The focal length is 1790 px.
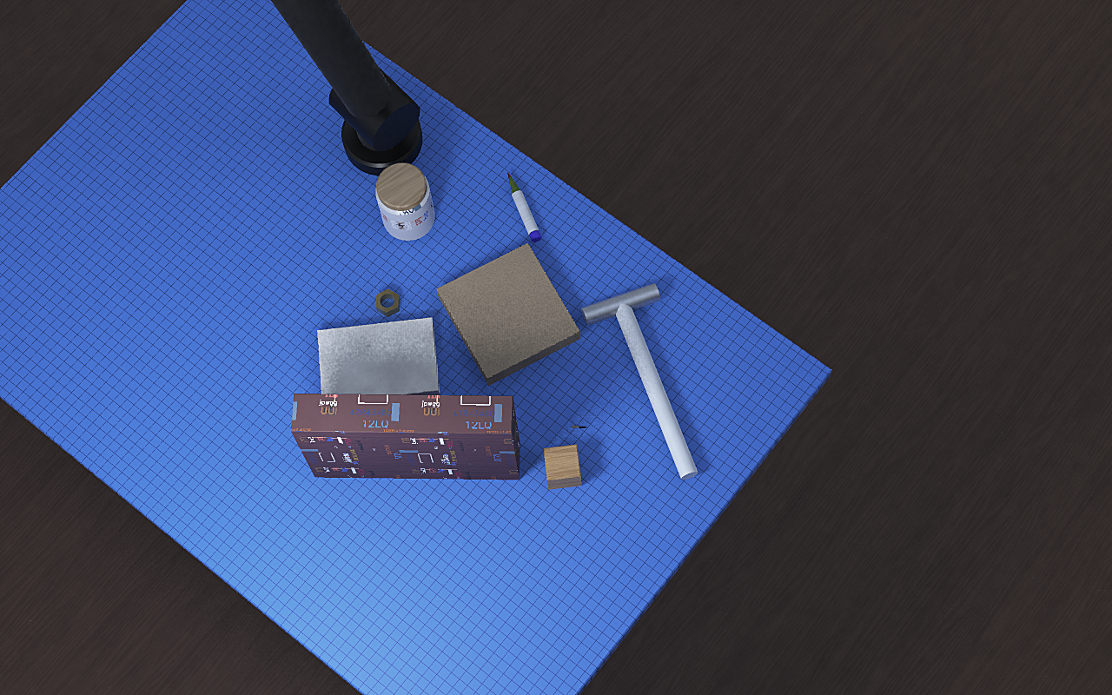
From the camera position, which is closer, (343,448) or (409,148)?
(343,448)

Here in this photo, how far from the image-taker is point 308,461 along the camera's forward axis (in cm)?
240.3

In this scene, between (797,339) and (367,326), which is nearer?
(367,326)

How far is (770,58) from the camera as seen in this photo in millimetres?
3410

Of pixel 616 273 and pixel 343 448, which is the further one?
pixel 616 273

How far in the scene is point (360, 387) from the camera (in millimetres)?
2488

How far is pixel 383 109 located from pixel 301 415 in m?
0.478

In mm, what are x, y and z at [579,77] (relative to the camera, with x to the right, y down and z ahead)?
(45, -513, 3407)

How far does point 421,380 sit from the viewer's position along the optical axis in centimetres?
248.9

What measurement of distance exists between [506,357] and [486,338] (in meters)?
0.040

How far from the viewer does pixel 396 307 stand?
2.541 m

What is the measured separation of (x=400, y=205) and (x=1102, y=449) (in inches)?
54.01

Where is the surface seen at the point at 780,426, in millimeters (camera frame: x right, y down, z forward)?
(311, 110, 2478)

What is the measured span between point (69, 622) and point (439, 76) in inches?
47.83

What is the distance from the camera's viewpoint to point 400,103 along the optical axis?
250.9 centimetres

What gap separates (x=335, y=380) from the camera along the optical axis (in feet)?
8.180

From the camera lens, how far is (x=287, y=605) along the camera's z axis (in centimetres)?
240.7

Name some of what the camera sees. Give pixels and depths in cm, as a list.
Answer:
- block (562, 466): 241.8 cm
- box (380, 359): 250.3 cm
